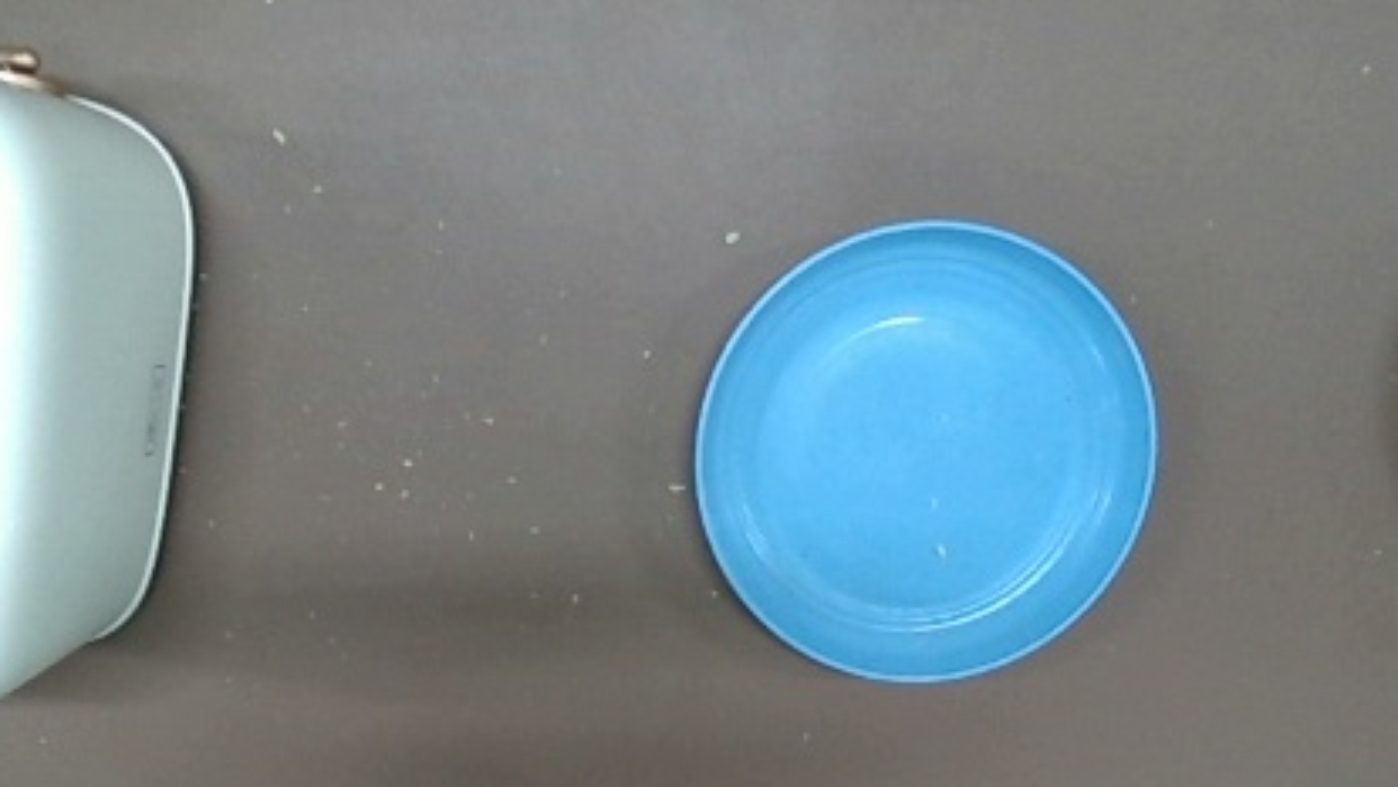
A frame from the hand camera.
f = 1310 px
- I'd like to know the width of the blue plate. Use millimeters. Reply in plain English.
- To fit around the blue plate, the fingers should spread 198 mm.
